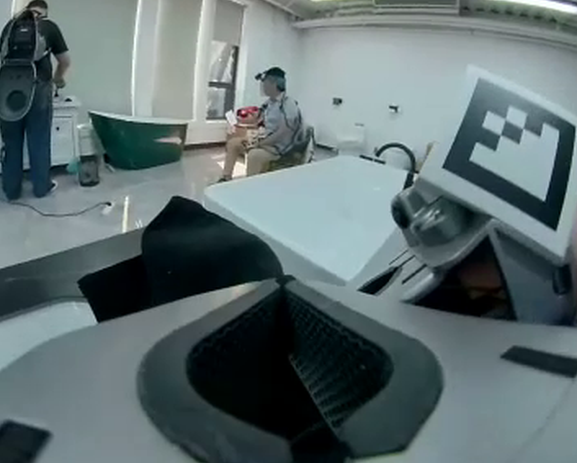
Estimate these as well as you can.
The point at column 244, row 58 lies at roughly 3.53 m from the camera.
In the comparison between the point at column 306, row 190 and the point at column 335, row 161, the closer to the camera is the point at column 306, row 190.
In this image, the depth of the point at column 394, row 8 is roughly 2.61 m.
Between the point at column 244, row 58 and the point at column 89, row 257, the distance is 4.44 m.
The point at column 89, row 257 is at a depth of 0.33 m.
The direct distance between the point at column 296, row 22 and the point at column 252, row 231 works out to 5.03 m.
